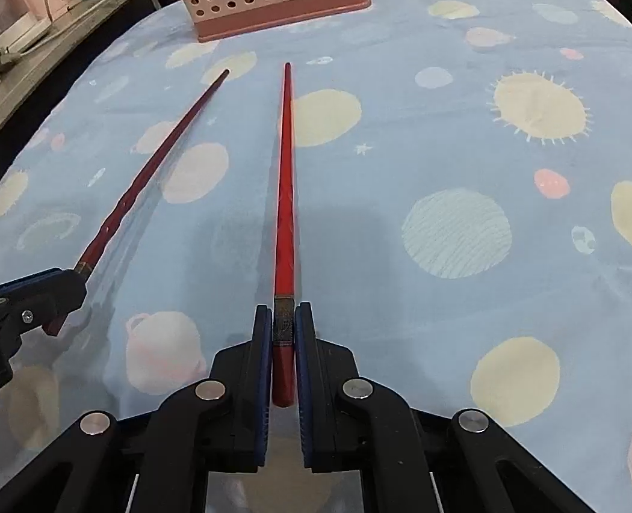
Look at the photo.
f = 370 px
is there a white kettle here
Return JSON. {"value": false}
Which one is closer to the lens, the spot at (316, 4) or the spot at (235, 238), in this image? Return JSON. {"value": "spot at (235, 238)"}
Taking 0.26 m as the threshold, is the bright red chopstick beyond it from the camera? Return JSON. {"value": false}
